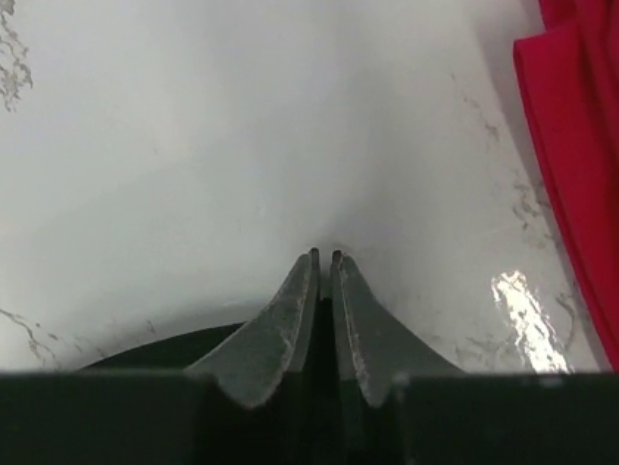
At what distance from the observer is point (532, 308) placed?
147 millimetres

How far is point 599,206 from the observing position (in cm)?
12.6

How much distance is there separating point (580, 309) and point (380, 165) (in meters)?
0.063

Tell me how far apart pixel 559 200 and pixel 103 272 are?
12.4cm

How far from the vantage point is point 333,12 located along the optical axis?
14.9 centimetres

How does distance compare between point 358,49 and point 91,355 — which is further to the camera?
point 91,355

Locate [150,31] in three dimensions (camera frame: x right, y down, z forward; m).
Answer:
(-0.044, -0.056, 0.159)

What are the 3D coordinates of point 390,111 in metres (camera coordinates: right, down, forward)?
(0.021, -0.032, 0.149)

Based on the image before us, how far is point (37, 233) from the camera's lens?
0.556 feet

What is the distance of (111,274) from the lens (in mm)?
166

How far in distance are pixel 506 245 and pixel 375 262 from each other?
0.034m

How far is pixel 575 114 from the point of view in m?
0.123

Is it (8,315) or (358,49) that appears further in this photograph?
(8,315)

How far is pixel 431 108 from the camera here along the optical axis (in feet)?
0.482

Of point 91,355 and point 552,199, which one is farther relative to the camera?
point 91,355

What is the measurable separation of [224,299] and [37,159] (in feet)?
0.224

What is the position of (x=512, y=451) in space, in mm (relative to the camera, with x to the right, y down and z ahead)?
(11, 12, 32)

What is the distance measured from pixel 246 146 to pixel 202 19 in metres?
0.037

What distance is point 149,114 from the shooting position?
161 millimetres

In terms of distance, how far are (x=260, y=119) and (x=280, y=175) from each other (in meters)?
0.016

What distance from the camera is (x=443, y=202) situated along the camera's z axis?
0.148 metres
